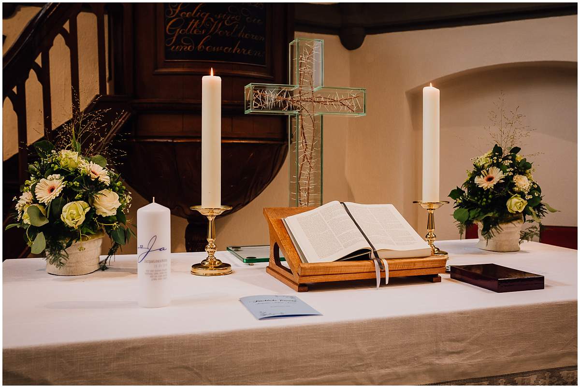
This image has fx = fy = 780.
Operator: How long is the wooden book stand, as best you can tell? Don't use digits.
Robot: forty-four centimetres
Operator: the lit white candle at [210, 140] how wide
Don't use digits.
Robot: five centimetres
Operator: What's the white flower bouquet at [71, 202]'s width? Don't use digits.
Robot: thirty-two centimetres
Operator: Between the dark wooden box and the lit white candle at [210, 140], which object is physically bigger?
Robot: the lit white candle
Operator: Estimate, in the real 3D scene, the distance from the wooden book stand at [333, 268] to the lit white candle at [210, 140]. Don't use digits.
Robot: forty-nine centimetres
